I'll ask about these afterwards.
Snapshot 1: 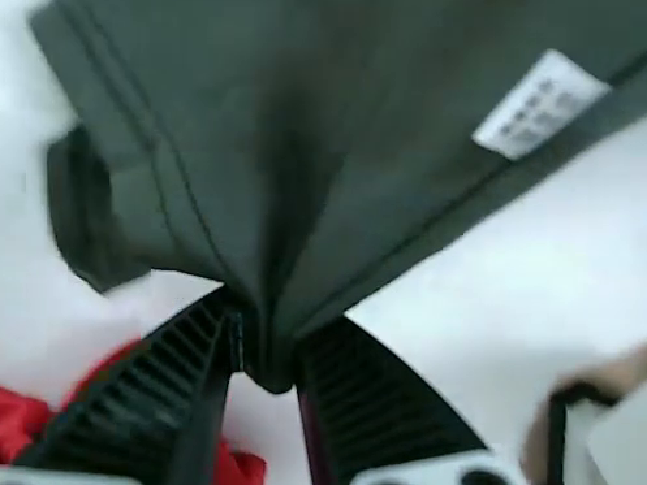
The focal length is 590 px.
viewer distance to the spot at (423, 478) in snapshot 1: 7.7cm
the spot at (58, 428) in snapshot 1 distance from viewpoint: 8.6cm
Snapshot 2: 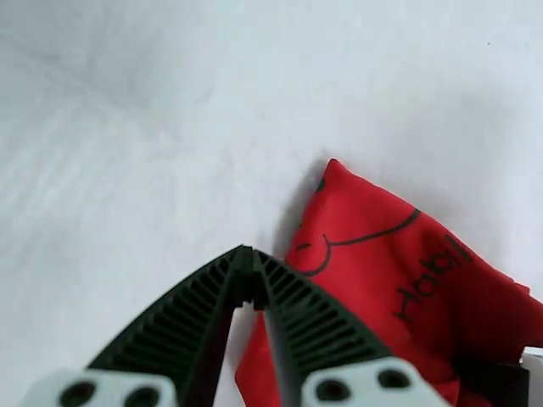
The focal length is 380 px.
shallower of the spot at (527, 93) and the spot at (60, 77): the spot at (60, 77)
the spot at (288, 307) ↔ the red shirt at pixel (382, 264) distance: 13.1cm
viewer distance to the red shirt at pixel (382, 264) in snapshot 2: 21.6cm
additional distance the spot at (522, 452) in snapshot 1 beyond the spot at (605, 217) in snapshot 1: 5.4cm
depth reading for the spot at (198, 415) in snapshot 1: 9.7cm
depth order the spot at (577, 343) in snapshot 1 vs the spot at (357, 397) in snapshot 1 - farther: the spot at (577, 343) in snapshot 1
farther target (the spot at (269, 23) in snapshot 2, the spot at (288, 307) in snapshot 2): the spot at (269, 23) in snapshot 2
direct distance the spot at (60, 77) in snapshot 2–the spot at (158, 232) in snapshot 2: 8.6cm
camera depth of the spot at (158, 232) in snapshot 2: 19.5cm
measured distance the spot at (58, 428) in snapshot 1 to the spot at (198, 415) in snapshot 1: 2.1cm
